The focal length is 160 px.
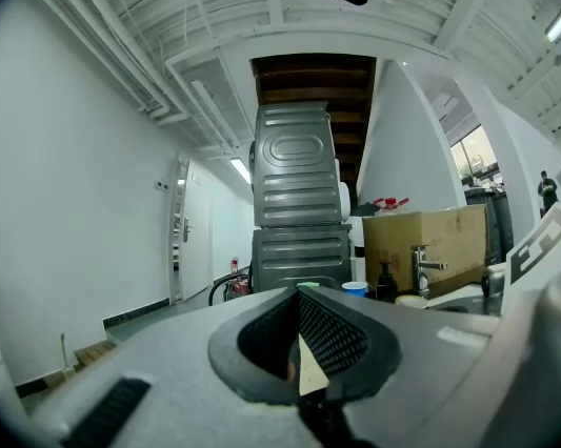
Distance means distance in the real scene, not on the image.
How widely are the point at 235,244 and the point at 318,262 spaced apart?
3.181 meters

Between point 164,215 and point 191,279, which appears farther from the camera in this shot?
point 191,279

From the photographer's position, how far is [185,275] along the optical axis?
190.2 cm

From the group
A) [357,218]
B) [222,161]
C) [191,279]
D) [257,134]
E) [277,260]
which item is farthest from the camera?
[222,161]

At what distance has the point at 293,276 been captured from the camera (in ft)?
2.539

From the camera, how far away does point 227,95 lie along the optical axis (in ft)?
5.038

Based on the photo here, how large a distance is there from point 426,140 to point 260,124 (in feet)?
4.008

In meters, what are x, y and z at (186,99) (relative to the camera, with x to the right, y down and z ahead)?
(-1.080, -1.363, 1.351)

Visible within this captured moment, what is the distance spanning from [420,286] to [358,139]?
1.818 metres

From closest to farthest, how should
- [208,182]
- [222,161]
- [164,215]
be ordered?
1. [164,215]
2. [208,182]
3. [222,161]

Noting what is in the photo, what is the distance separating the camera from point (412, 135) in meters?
0.961

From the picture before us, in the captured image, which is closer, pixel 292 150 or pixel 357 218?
pixel 292 150

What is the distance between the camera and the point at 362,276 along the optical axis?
1.100m

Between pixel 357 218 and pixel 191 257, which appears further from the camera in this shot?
pixel 191 257

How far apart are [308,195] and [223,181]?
9.395ft

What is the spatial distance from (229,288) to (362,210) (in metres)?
1.394

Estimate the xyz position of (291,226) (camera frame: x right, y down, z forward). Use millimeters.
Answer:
(53, 14, 808)

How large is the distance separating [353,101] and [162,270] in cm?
287.6

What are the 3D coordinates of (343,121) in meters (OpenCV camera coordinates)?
(0.692, -1.138, 1.477)

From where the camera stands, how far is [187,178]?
2.024 m

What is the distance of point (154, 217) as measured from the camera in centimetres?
159.1

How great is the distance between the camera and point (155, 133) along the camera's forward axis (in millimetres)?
1487

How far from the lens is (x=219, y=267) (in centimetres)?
283.8
